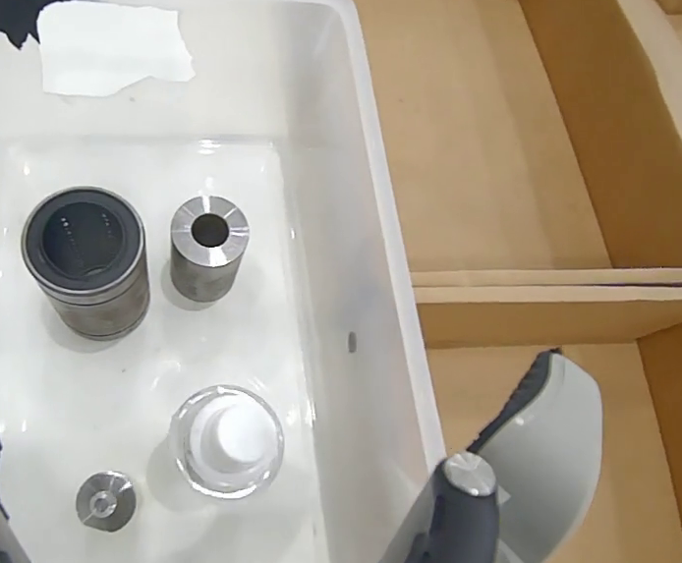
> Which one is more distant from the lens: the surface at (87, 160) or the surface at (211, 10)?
The surface at (87, 160).
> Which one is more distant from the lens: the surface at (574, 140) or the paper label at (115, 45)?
The surface at (574, 140).
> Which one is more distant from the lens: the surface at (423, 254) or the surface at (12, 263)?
The surface at (423, 254).
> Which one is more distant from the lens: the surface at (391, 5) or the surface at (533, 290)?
The surface at (391, 5).
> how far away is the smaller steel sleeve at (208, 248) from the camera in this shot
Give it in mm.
~218mm.
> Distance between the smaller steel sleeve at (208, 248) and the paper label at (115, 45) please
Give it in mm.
~113mm.
